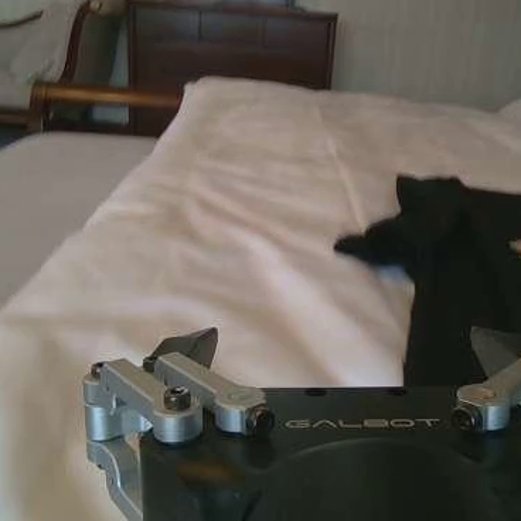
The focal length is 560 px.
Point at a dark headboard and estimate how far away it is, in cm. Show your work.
Position in the image: (186, 40)
Endpoints: (129, 42), (333, 44)
Size in pixels = √((333 − 129)² + (44 − 42)²) = 204 px
Actual size ≈ 113.3 cm
Depth = focal length × actual size ÷ size in pixels = 560 × 113.3 ÷ 204 = 311.0 cm
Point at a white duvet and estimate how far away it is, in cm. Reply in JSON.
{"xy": [217, 235], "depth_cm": 54.8}
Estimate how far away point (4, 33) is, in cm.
331.1
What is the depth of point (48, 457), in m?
0.278
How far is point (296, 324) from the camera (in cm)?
41.8
